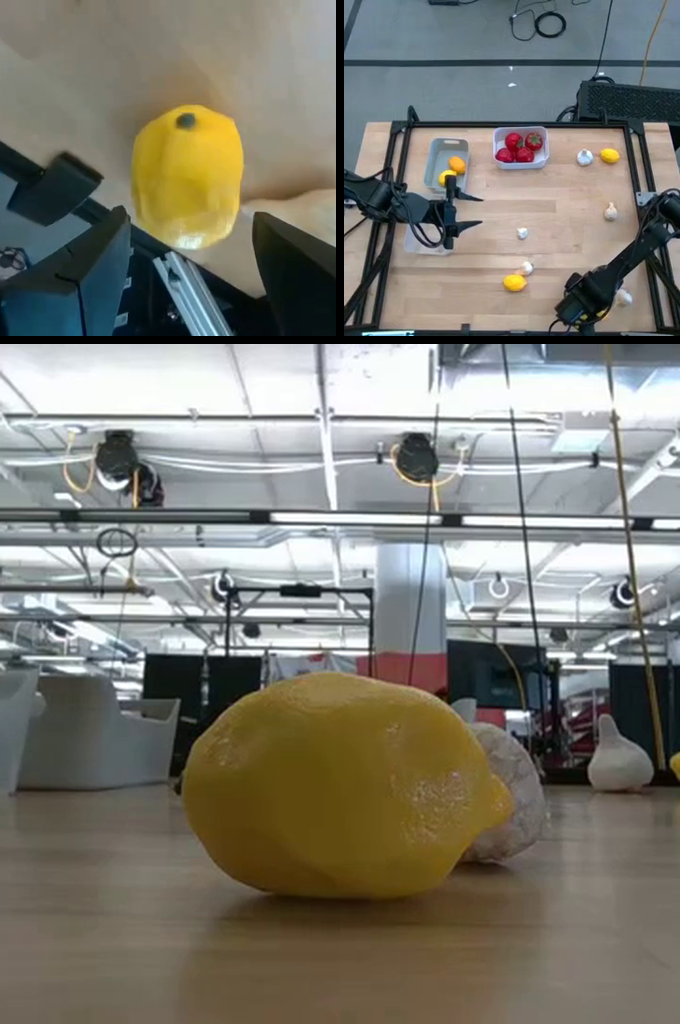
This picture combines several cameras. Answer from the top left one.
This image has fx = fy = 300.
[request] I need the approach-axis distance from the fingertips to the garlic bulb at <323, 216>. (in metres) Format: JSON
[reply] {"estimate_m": 0.033}
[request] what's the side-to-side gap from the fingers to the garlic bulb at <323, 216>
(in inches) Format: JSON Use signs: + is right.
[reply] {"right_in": 2.5}
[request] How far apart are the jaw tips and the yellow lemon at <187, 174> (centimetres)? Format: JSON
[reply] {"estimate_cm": 1.9}
